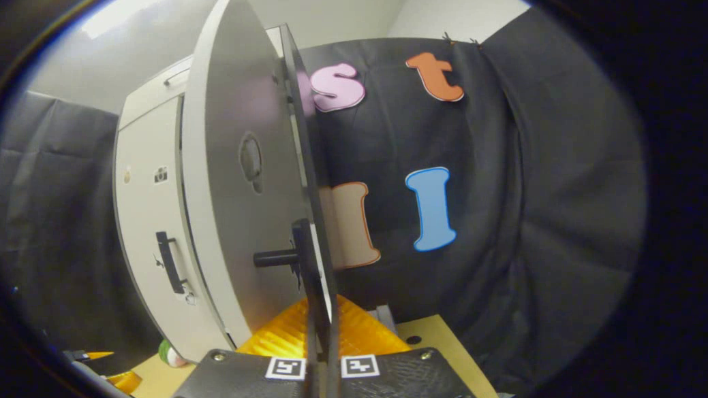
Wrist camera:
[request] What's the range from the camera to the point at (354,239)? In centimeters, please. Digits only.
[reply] 67.3
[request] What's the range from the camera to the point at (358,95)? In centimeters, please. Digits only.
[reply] 63.3
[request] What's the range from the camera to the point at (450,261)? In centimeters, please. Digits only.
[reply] 67.4
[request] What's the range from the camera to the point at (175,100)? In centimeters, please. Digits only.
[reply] 24.9
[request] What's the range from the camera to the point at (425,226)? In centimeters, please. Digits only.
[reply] 66.3
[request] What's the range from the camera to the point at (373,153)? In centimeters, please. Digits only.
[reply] 64.7
